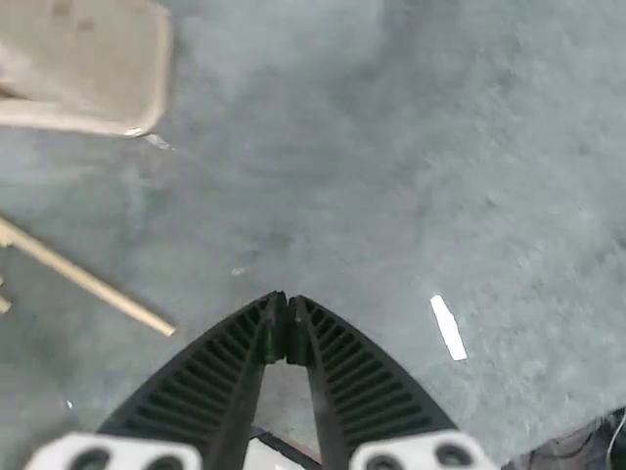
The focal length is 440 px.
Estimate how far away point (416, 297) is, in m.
0.272
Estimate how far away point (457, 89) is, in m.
0.264
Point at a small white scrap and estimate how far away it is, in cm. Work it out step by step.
Position in the image: (447, 327)
Opposite edges: (437, 295), (460, 360)
Span in the image = sqrt((460 - 437)^2 + (360 - 295)^2) = 69 px
Actual span ≈ 4.4 cm
Depth = focal length * actual span / span in the image = 440 * 4.4 / 69 = 28.1 cm
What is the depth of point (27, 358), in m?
0.254
